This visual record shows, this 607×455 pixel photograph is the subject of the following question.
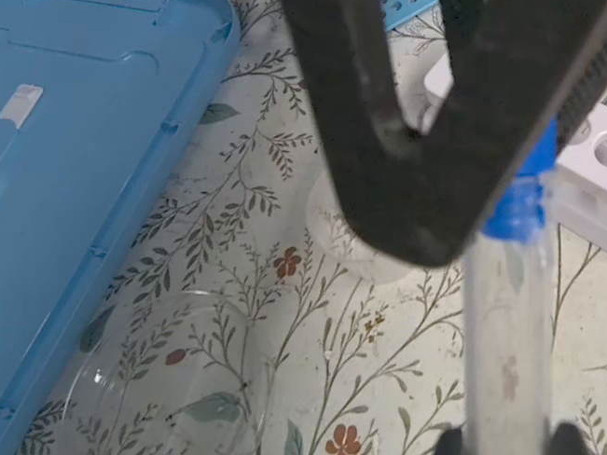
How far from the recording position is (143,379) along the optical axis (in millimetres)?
358

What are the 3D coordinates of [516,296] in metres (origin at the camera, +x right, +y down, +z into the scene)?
(0.030, 0.009, 0.088)

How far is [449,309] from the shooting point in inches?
12.16

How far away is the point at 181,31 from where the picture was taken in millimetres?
442

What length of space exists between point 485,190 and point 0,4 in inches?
20.45

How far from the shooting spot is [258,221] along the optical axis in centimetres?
37.0

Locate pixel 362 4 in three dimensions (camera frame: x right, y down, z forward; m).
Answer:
(0.006, -0.023, 0.069)

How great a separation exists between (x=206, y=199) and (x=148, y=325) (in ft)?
0.215

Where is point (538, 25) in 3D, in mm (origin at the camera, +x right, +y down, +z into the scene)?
(22, -17, 54)

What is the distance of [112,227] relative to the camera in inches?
15.69

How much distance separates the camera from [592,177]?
10.02 inches

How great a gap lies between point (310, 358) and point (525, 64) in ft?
0.920

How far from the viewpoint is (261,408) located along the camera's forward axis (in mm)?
328

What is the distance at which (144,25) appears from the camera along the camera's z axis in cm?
45.5

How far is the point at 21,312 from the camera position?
393 millimetres
